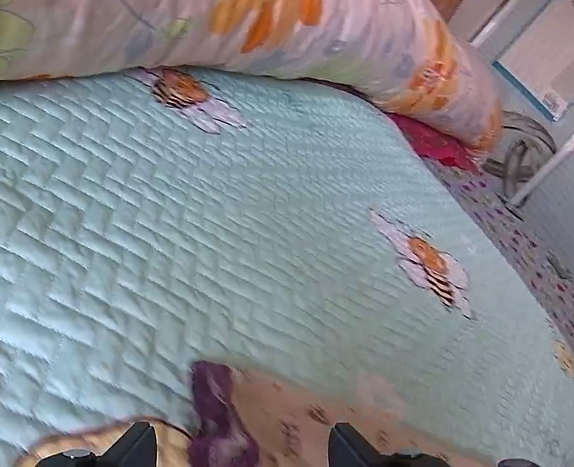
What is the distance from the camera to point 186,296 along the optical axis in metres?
0.286

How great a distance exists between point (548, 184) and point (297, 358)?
2331mm

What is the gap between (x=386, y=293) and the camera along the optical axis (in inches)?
18.09

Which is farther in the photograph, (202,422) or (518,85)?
(518,85)

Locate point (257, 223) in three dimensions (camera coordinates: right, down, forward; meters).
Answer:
(-0.024, -0.008, 0.402)

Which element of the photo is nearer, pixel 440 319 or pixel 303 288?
pixel 303 288

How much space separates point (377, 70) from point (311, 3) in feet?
0.838

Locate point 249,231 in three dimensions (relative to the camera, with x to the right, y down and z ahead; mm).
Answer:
(-29, -1, 385)

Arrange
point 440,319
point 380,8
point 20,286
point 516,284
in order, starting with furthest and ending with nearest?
point 516,284 → point 380,8 → point 440,319 → point 20,286

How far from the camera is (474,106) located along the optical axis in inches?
43.27

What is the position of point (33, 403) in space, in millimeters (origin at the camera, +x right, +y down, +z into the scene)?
(-106, 68, 179)

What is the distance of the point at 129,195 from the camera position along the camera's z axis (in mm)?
318

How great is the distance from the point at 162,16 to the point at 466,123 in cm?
95.8

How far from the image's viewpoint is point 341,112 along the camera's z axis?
2.492ft

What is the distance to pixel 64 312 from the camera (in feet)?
0.723

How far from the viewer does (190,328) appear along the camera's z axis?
270mm

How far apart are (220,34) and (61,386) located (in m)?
0.336

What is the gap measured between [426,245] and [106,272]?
46.6 centimetres

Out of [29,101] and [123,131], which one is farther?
[123,131]

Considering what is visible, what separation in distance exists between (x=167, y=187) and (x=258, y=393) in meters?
0.169

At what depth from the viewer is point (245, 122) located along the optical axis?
523 mm

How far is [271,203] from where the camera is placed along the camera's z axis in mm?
439

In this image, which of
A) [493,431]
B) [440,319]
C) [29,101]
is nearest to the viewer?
[29,101]
